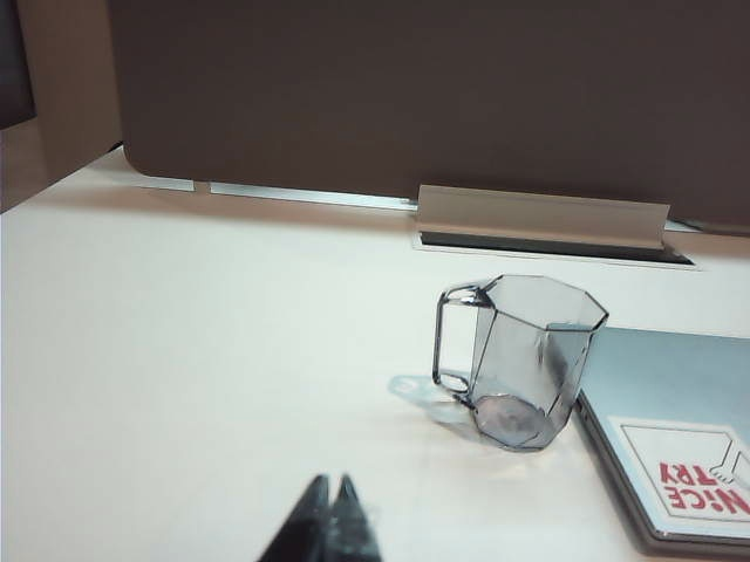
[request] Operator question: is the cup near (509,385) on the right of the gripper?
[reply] yes
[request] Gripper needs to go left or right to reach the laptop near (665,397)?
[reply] Right, as far as I can tell.
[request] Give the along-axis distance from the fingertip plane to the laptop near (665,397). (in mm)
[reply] Something like 250 mm.
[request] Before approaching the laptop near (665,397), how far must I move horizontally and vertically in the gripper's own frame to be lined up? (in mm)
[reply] The gripper should go 219 mm to the right and 193 mm down.
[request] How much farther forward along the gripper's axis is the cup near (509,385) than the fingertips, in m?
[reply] Something like 0.206 m.
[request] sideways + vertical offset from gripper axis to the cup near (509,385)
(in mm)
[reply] The sideways and vertical offset from the gripper's axis to the cup near (509,385) is 88 mm to the right and 147 mm down.
